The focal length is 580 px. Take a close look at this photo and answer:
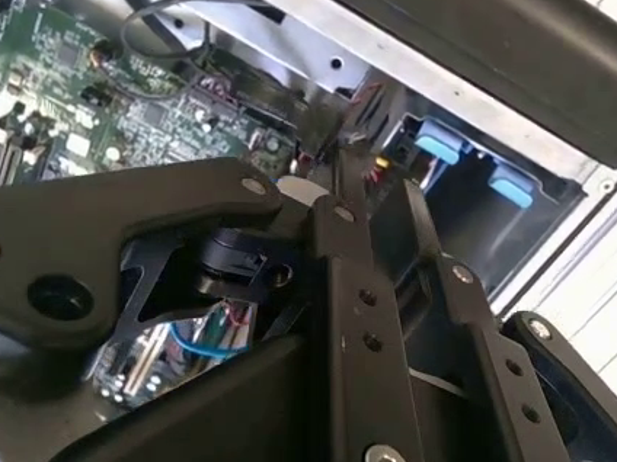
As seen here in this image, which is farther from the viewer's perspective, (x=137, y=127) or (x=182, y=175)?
(x=137, y=127)

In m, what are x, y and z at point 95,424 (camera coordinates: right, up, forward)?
(-0.025, -0.023, 0.071)

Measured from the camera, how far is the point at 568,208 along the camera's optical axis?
0.654 ft

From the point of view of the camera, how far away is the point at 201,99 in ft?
1.134

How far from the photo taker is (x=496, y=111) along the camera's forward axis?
0.588 feet

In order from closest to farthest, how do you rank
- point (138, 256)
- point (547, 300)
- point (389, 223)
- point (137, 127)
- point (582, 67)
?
point (138, 256), point (389, 223), point (582, 67), point (137, 127), point (547, 300)

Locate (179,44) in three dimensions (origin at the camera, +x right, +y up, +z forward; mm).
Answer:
(-74, 109, 337)

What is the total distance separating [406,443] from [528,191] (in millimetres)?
150

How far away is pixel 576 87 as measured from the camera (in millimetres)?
172

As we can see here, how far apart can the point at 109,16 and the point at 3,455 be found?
13.03 inches

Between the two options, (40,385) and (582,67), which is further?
(582,67)

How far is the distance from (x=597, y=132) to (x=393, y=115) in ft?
0.241

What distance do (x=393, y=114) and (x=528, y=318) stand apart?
4.78 inches

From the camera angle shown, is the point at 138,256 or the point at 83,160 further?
the point at 83,160

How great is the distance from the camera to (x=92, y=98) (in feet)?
1.164

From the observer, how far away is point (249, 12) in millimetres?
244

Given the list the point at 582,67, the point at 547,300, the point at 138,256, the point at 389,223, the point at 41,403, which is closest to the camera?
the point at 41,403

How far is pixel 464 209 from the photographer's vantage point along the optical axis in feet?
0.969

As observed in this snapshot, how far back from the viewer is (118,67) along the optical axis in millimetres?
348

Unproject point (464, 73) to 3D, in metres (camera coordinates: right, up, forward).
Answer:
(0.049, 0.049, 0.175)

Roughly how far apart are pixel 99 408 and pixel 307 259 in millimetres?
48

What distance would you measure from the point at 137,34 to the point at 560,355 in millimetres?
315

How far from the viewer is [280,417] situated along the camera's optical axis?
0.247 ft
